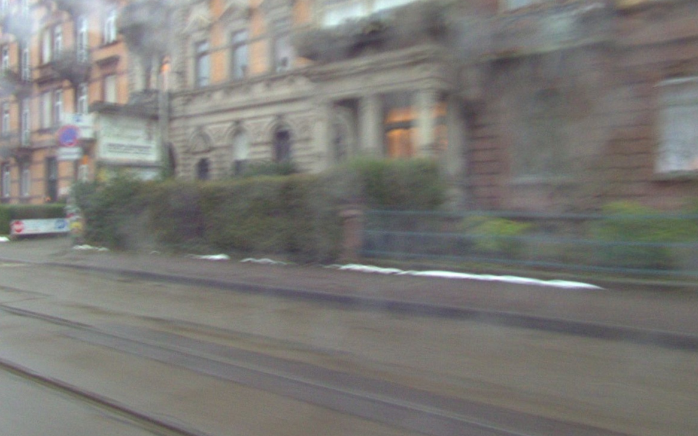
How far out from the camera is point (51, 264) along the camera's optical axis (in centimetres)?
1537

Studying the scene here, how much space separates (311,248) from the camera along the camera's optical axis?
13.3 m

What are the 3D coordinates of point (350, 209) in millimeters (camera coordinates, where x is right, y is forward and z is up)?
(5, 12636, 184)

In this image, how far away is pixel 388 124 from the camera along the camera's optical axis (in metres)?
19.1

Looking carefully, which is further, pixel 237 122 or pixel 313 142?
pixel 237 122

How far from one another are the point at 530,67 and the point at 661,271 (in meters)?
7.95

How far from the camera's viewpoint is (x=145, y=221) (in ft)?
54.6

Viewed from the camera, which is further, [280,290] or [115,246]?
[115,246]

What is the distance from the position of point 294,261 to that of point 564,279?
224 inches

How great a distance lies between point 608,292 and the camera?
9817 millimetres

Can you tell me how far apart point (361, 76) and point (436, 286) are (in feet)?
27.2

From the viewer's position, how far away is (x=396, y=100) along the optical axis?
18.8 meters

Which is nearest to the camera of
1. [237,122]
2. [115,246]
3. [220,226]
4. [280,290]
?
[280,290]

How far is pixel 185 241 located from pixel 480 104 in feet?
29.0

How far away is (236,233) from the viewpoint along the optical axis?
14.5 m

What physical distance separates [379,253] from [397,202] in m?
1.17

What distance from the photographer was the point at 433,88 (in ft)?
52.2

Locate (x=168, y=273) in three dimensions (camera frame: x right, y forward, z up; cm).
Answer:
(-405, 1303, -120)

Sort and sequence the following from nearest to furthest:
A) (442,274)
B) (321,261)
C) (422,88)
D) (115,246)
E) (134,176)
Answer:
(442,274) → (321,261) → (422,88) → (115,246) → (134,176)

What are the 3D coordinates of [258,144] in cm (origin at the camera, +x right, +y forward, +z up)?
(-343, 2226, 270)

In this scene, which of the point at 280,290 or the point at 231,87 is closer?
the point at 280,290

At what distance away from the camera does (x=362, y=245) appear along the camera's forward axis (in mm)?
12826

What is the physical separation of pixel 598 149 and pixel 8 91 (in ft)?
106
